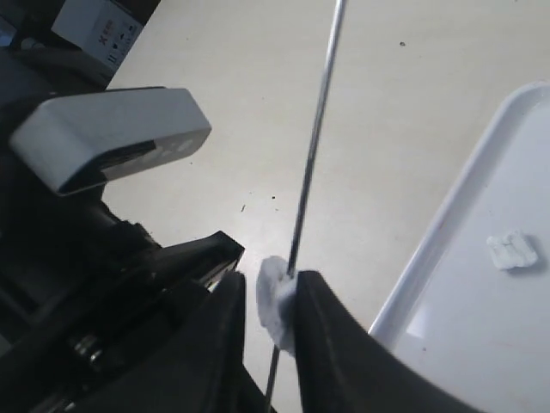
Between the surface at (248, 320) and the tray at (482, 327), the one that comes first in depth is the tray at (482, 327).
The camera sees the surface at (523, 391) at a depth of 26 cm.
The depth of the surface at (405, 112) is 41 cm.
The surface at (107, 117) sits 14 cm from the camera.
